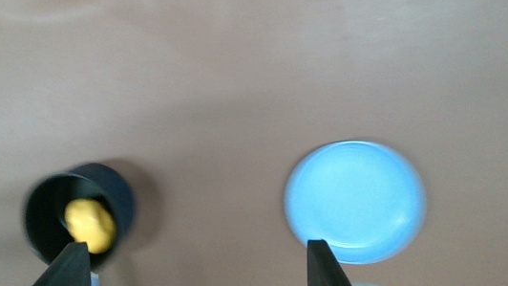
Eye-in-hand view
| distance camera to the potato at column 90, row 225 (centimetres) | 61.1 |
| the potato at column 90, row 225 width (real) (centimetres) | 10.3 |
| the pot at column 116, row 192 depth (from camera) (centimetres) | 60.2 |
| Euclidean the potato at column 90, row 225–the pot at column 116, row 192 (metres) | 0.075 |
